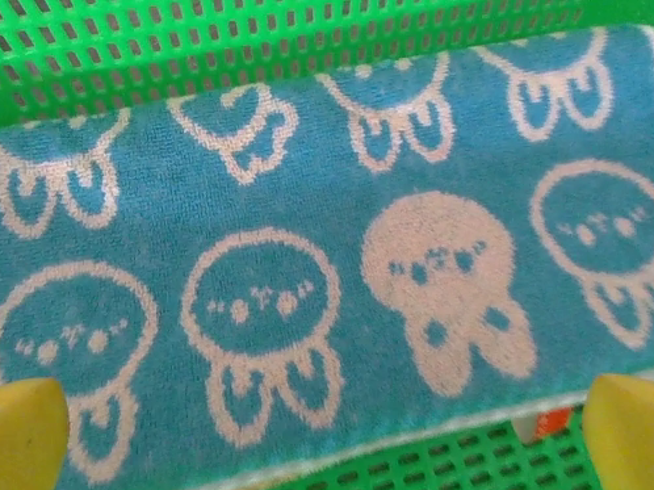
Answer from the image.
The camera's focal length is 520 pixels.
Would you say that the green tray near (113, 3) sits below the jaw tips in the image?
no
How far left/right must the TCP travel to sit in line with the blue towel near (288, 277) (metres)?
0.012 metres to the left
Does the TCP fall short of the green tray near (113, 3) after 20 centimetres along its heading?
no
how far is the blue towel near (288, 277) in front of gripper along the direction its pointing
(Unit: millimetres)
70 millimetres
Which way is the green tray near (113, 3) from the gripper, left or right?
left
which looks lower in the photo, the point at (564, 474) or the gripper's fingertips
the point at (564, 474)
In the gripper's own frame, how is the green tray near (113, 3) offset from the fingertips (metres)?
0.069 metres to the left / 0.060 metres up / 0.109 metres forward
